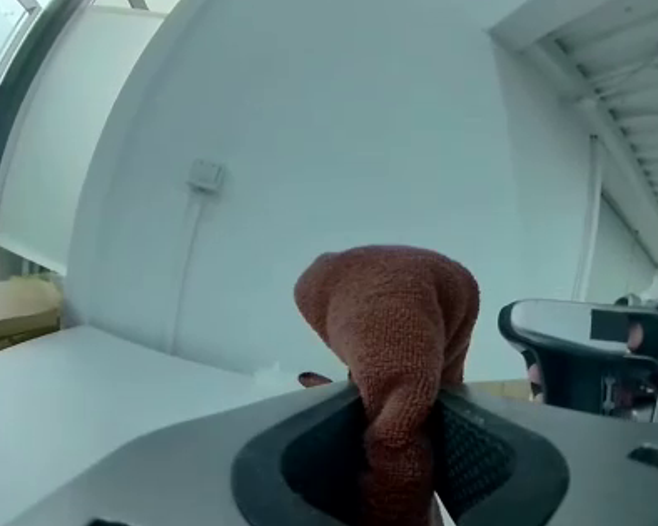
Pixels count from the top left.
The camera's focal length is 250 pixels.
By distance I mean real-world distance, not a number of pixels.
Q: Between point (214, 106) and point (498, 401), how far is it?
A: 88.6 cm.
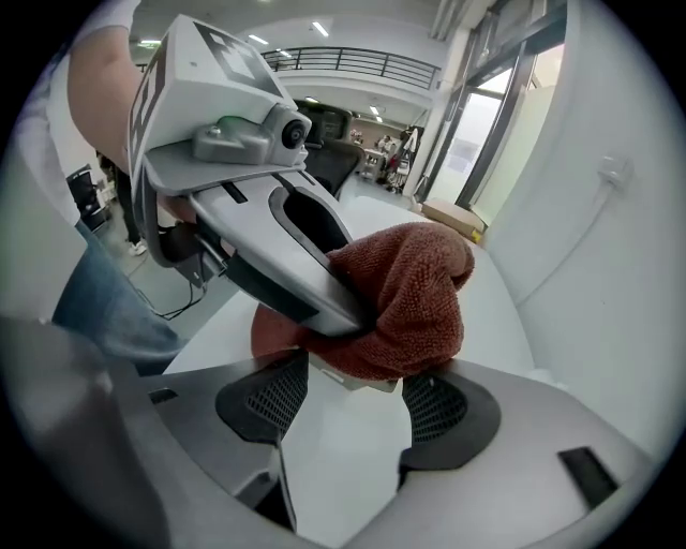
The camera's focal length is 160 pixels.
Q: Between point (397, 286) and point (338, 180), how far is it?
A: 89.2 cm.
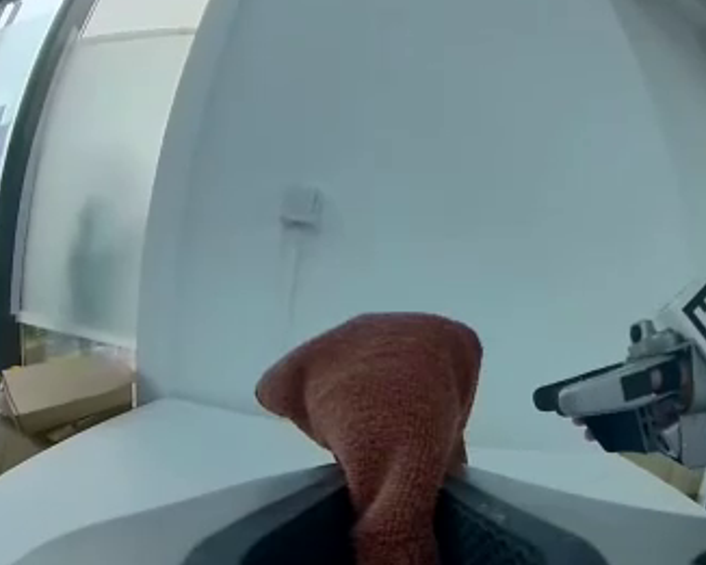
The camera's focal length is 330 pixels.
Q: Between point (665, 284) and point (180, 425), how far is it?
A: 140.1 cm.
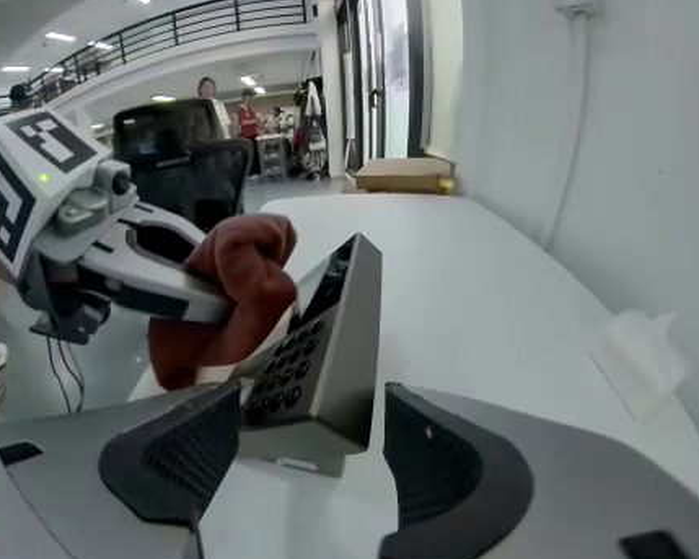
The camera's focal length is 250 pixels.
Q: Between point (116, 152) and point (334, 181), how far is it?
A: 344.4 cm.
